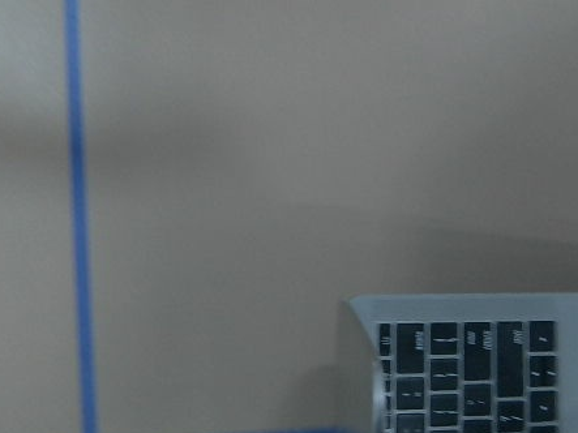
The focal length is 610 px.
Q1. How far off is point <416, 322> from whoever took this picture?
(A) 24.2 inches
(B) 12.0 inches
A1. B

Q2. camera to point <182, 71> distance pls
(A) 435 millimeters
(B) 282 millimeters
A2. A

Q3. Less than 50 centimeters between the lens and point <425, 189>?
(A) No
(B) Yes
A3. B

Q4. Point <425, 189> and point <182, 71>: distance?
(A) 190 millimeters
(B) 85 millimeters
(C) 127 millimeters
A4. A

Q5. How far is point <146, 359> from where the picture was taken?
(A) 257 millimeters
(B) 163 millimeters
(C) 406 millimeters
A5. C

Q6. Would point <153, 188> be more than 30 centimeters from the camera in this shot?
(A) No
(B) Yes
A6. B

